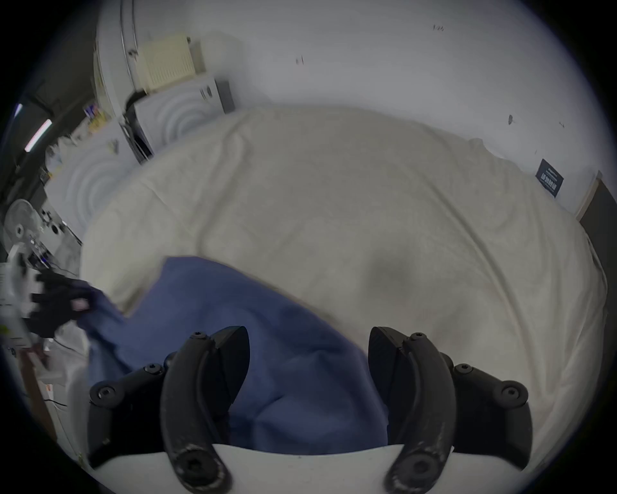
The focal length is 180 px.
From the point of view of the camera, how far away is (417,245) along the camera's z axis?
179 millimetres

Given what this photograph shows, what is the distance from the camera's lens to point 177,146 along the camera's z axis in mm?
557

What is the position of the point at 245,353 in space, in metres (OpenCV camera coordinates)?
(-0.041, 0.069, 0.101)

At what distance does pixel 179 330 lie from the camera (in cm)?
15.5

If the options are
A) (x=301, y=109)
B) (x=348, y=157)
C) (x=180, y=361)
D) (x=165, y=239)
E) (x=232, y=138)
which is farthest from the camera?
(x=301, y=109)

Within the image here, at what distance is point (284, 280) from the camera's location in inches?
6.74

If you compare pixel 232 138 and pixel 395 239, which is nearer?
pixel 395 239

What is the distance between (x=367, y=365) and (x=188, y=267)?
0.693ft

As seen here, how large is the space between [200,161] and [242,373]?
0.48 meters

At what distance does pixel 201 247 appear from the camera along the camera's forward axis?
0.21 m

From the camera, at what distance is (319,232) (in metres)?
0.20

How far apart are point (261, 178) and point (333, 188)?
12.2 cm

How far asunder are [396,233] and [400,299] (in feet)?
0.25

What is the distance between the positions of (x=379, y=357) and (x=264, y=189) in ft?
0.84

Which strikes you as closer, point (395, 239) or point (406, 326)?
point (406, 326)

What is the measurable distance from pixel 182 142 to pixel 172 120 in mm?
362

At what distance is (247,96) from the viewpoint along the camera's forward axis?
90.3 centimetres

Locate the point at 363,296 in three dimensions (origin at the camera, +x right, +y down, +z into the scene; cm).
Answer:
(5.0, 4.4, 15.5)

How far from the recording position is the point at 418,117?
0.54 meters

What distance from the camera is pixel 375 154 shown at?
0.30 m

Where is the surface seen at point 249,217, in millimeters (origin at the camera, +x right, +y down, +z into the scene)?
(-77, -39, 228)

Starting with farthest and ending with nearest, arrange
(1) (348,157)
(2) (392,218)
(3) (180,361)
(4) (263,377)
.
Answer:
(1) (348,157)
(2) (392,218)
(4) (263,377)
(3) (180,361)

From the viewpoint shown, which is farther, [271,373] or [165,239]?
[165,239]
